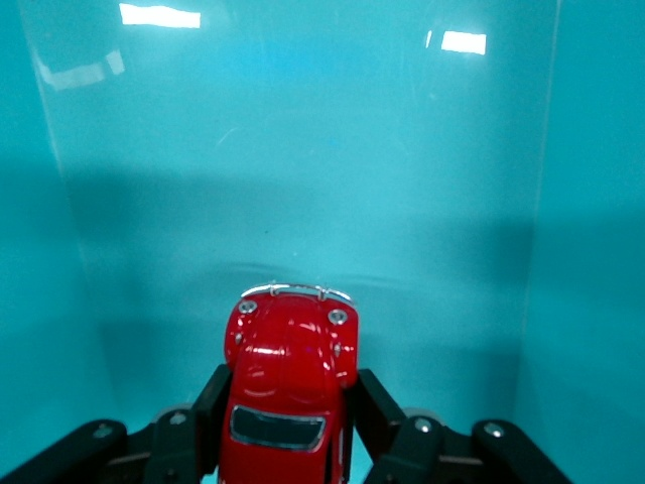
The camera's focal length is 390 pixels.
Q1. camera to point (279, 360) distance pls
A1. The camera is 12.2 centimetres from point (279, 360).

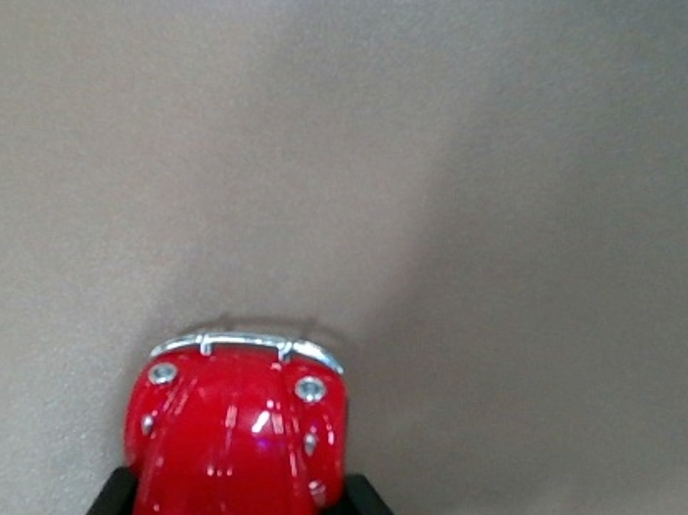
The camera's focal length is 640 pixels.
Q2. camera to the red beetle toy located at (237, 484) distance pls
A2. The camera is 11.8 centimetres from the red beetle toy located at (237, 484).

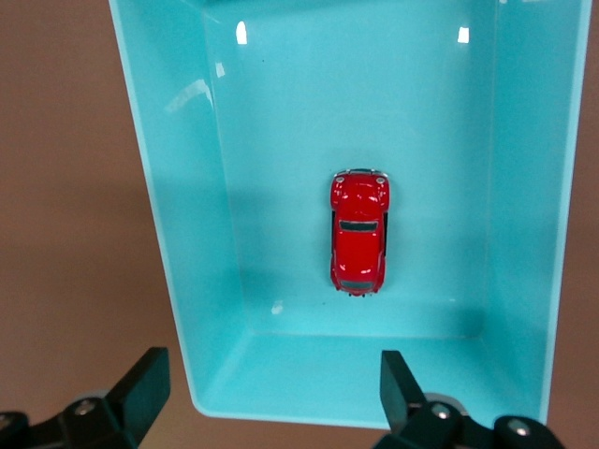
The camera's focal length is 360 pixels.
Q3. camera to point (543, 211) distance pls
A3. The camera is 20.9 centimetres from point (543, 211).

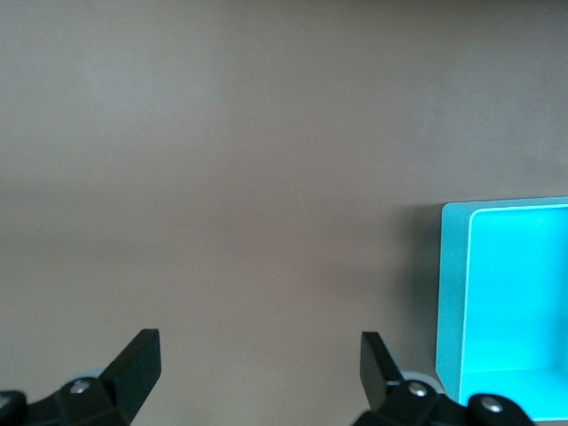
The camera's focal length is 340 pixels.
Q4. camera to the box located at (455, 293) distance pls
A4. The camera is 50.1 centimetres from the box located at (455, 293).

